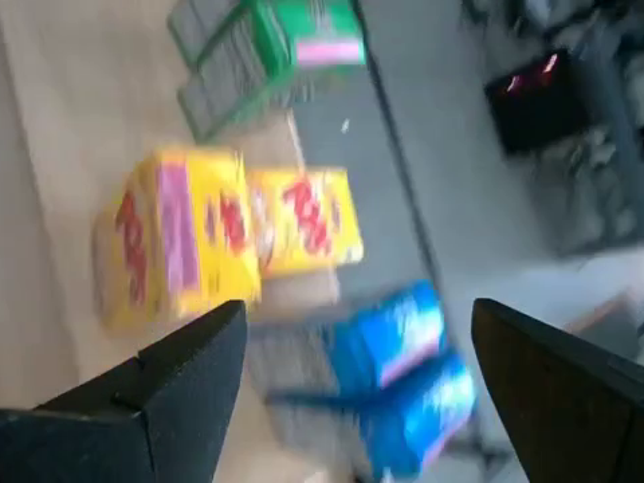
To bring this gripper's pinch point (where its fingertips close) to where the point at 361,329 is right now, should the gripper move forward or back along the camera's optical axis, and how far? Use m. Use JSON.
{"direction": "forward", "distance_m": 0.110}

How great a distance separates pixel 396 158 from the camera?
196.4 cm

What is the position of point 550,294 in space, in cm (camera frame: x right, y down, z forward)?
(139.9, 32.4, 263.8)

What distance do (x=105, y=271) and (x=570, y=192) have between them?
3445 millimetres

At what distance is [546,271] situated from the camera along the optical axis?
8.741ft

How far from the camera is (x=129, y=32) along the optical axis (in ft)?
1.000

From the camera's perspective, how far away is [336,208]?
33.4 cm

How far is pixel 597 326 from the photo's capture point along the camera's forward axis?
2975 millimetres

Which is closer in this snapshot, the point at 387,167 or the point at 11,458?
the point at 11,458

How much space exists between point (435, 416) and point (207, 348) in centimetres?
18.9

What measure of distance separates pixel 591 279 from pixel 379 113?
2.164m

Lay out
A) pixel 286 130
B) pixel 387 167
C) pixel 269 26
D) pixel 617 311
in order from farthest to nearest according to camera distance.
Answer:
pixel 617 311 → pixel 387 167 → pixel 286 130 → pixel 269 26

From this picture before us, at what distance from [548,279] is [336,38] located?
2.784m

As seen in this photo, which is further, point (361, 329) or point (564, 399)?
point (361, 329)

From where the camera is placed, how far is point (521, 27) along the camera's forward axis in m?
3.109

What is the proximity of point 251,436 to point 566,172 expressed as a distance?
3.440 m

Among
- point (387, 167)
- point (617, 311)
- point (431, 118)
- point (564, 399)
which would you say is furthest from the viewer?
point (617, 311)

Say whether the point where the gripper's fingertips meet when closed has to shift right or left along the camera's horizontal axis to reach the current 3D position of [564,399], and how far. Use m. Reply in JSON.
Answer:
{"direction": "right", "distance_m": 0.029}

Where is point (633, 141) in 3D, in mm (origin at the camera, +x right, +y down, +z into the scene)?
(1786, -572, 2451)

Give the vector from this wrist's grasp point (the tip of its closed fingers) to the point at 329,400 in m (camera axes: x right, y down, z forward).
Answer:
(-0.007, 0.073, 0.141)

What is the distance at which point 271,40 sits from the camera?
0.796 feet

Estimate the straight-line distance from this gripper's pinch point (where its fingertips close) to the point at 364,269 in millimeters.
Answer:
1605

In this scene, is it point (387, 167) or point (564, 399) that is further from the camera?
point (387, 167)

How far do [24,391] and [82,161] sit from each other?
0.144 meters

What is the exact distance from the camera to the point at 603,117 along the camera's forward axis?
7.579 feet

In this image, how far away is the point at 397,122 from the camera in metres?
2.021

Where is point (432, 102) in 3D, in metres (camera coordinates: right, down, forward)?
(0.576, -0.722, 2.252)
